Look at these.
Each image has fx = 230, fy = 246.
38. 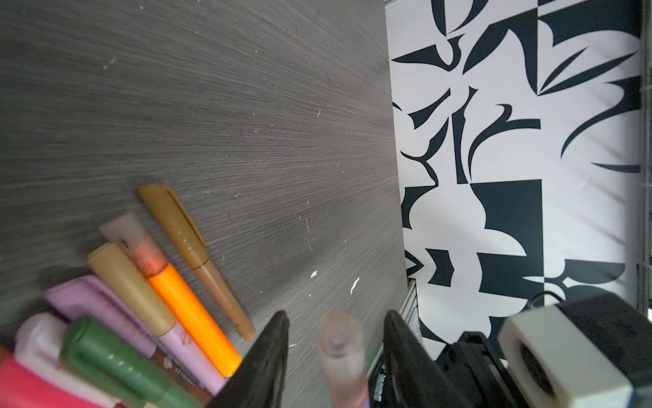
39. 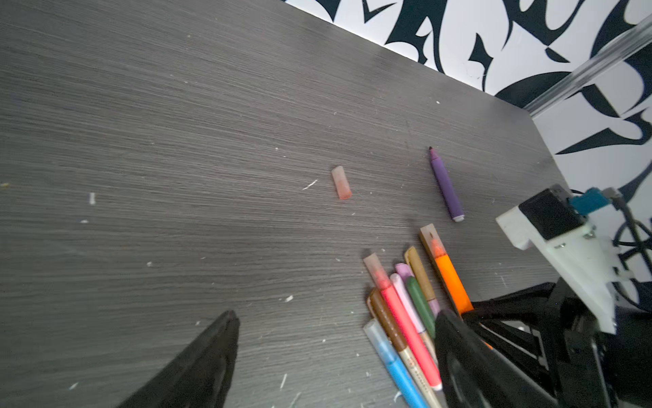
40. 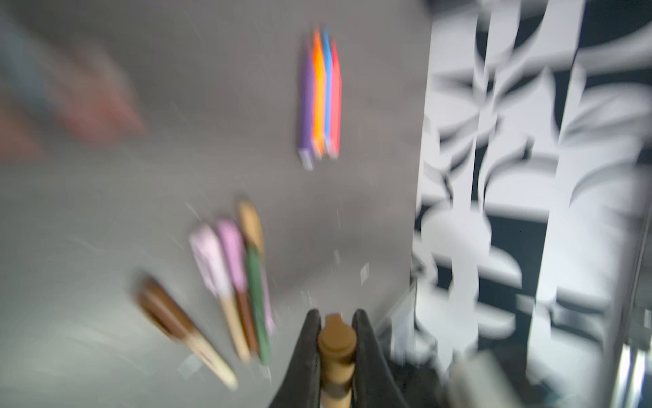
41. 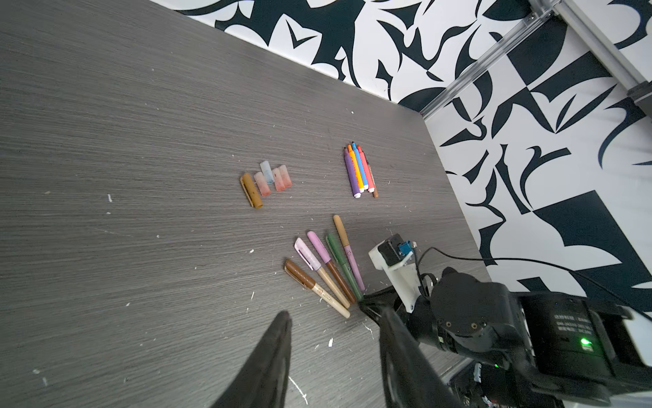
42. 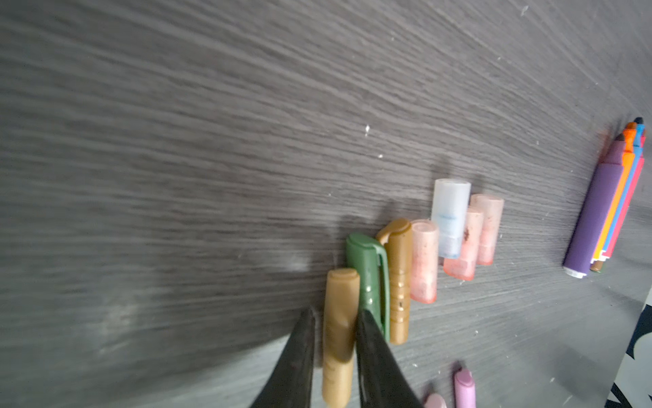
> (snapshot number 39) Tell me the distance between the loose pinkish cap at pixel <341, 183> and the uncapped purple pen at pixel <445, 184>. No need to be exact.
It comes to 18 cm.
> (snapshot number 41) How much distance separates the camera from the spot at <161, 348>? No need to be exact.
Estimated at 25 cm.
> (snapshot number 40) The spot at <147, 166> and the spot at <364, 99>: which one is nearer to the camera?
The closer one is the spot at <147, 166>.
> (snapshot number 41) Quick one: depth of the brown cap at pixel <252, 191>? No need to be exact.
It's roughly 37 cm from the lens.
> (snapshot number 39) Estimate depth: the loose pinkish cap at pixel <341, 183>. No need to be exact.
That's 27 cm.
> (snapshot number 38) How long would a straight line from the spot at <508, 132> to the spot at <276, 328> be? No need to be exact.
I get 62 cm.
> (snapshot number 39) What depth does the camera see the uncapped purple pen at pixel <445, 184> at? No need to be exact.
I'd estimate 35 cm.
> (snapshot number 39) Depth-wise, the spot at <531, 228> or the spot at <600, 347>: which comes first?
The nearer one is the spot at <600, 347>.
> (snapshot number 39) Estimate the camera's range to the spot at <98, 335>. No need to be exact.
It's roughly 16 cm from the lens.
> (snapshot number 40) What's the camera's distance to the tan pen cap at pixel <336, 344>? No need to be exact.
About 7 cm.
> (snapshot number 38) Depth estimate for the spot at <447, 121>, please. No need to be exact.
57 cm or so.
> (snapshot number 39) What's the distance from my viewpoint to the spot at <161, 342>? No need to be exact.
I'd say 17 cm.
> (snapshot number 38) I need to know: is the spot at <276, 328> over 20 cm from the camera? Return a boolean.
False
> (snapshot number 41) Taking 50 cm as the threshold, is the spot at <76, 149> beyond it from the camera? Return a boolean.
False
